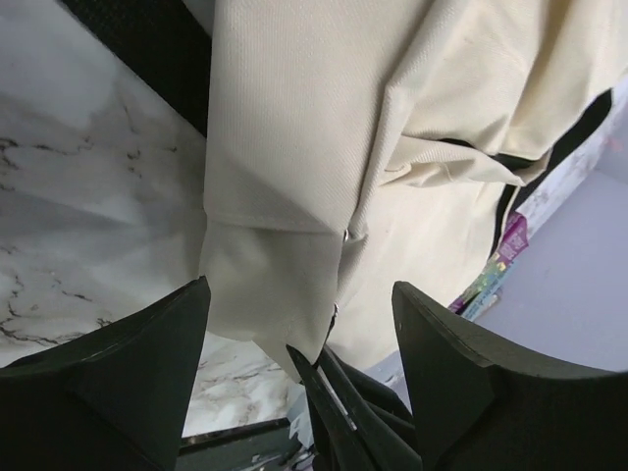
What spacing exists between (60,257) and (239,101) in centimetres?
8.7

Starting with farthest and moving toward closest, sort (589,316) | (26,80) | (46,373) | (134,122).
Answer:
1. (589,316)
2. (134,122)
3. (26,80)
4. (46,373)

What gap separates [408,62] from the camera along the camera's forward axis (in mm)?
123

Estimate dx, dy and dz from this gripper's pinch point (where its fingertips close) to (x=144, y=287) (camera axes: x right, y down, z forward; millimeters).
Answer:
(-72, 2, 25)

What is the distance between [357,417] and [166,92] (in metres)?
0.144

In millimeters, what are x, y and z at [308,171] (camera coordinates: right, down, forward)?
(-3, -24, 131)

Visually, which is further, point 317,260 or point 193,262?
point 193,262

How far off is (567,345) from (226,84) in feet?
3.122

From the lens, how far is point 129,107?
12.1cm

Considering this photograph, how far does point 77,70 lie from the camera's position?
4.15 inches

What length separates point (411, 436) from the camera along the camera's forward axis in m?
0.177

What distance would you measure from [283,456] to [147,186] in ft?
1.779

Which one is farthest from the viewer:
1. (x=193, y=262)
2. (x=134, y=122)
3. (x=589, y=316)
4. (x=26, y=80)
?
(x=589, y=316)

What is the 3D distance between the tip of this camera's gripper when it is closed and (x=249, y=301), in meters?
0.027

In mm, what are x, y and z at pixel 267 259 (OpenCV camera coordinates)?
(-19, 7, 149)

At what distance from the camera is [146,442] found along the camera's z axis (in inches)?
3.71

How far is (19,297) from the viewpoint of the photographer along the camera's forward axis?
13.6 cm

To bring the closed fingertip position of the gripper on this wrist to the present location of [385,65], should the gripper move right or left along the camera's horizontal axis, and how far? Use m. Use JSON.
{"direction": "right", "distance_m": 0.029}

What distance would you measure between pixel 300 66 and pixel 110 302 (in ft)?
0.417

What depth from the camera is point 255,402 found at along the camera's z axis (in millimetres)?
362

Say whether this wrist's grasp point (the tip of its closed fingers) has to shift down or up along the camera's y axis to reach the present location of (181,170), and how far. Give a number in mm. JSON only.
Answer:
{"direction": "up", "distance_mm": 46}

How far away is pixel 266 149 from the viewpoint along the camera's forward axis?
0.412 ft

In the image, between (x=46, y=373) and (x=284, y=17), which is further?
(x=284, y=17)

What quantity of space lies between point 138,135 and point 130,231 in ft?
0.132

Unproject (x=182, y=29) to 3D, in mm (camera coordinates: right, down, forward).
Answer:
(-41, -64, 116)

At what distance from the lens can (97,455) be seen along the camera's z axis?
0.074 m
